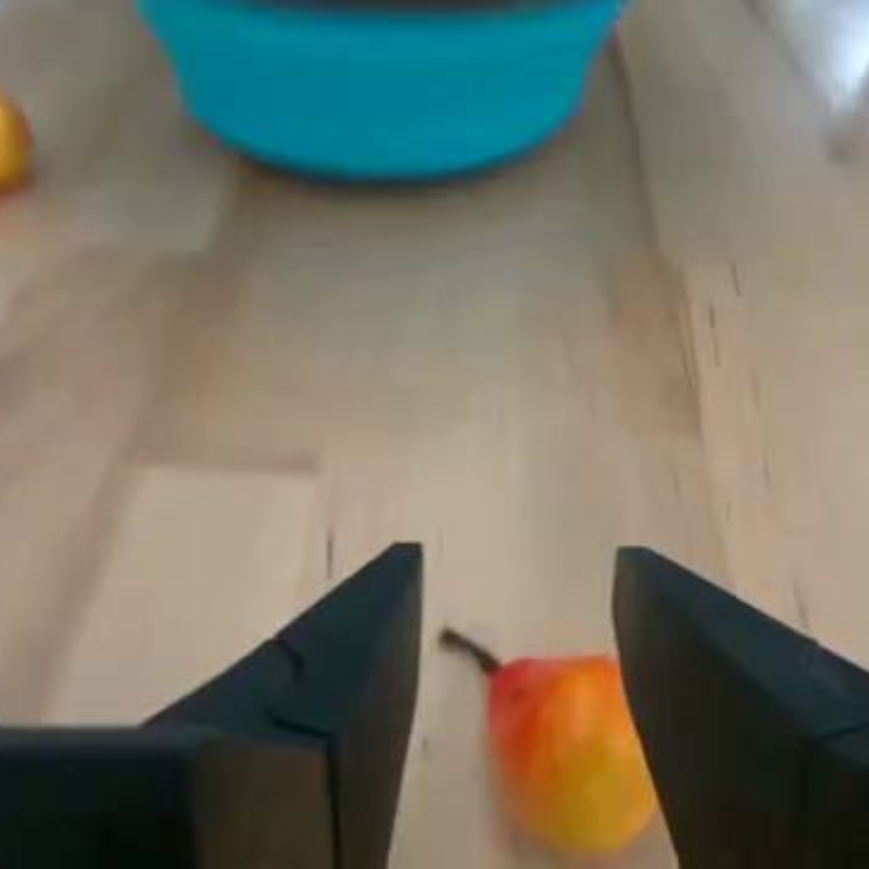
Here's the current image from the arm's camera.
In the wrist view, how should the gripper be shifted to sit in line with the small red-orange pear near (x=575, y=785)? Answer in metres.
Right by 0.007m and down by 0.036m.
